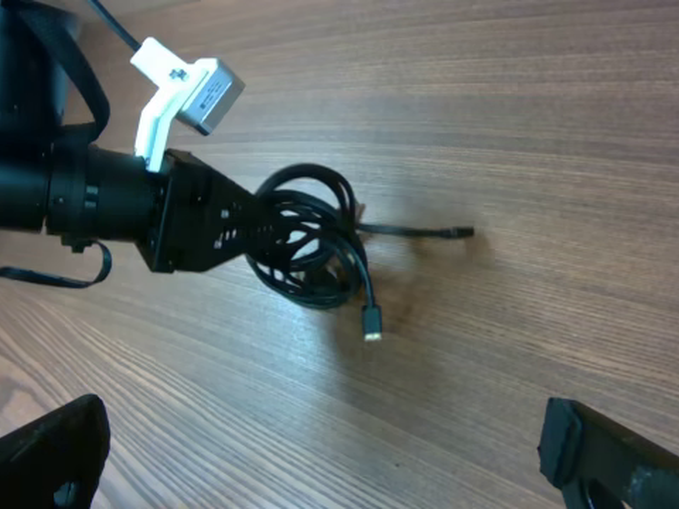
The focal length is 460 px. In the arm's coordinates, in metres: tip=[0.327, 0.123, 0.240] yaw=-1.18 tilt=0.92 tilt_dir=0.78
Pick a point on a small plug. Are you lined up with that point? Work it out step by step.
Small plug: at (374, 330)
Spot straight below the gripper: (505, 438)
Gap right in the image ≈ -0.084 m
Gap up in the image ≈ 0.078 m
Image right, in the arm's axes = (cos(yaw), sin(yaw)) = (cos(-1.18), sin(-1.18)) = (0.381, -0.925)
Image up, in the arm's axes = (-sin(yaw), cos(yaw)) = (0.925, 0.381)
Move = gap right × image right + gap up × image up = -0.084 × (0.381, -0.925) + 0.078 × (0.925, 0.381) = (0.040, 0.107) m
Goal = tip + move = (0.327, 0.123) + (0.040, 0.107) = (0.367, 0.230) m
Distance to move = √(0.040² + 0.107²) = 0.114 m
Lined up (within 0.02 m)? 0.114 ≥ 0.02, so no
